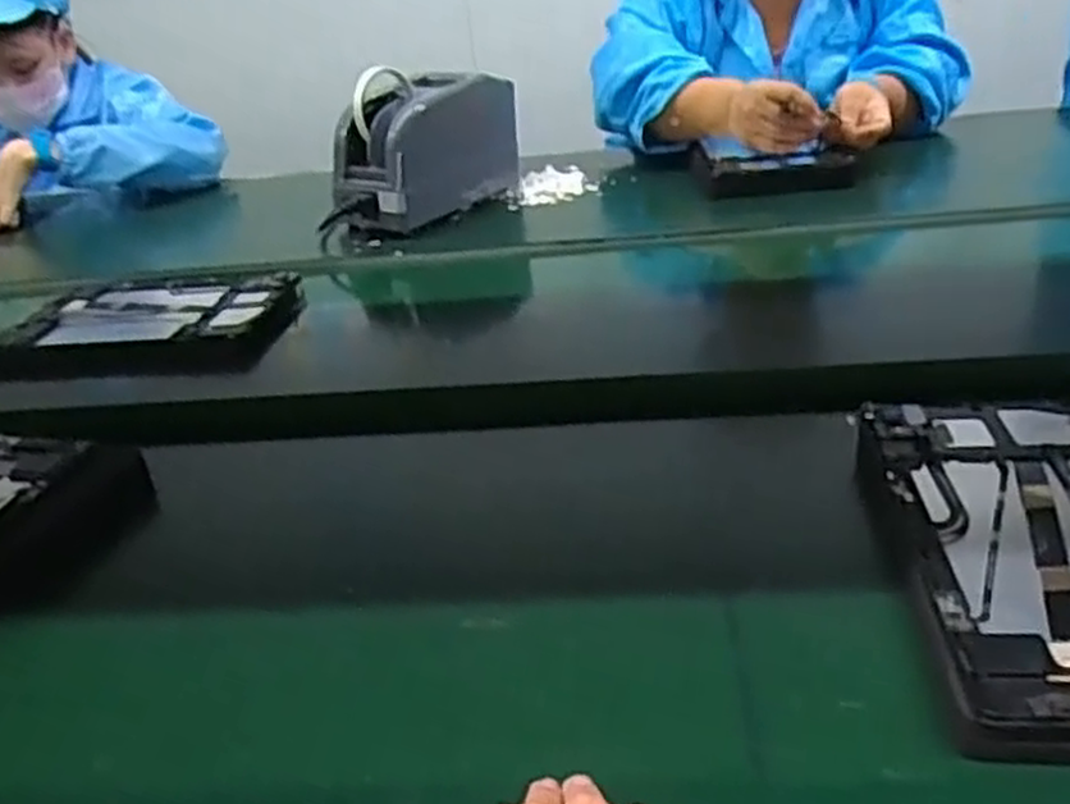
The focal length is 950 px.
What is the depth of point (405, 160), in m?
0.988
